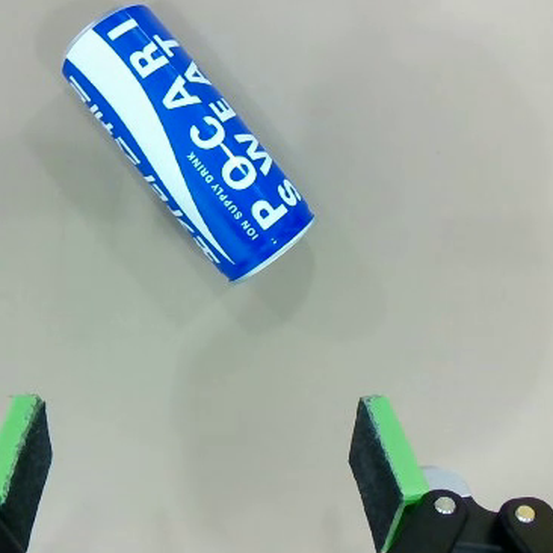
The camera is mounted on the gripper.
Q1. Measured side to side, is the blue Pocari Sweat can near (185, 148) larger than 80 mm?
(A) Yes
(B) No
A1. (B) No

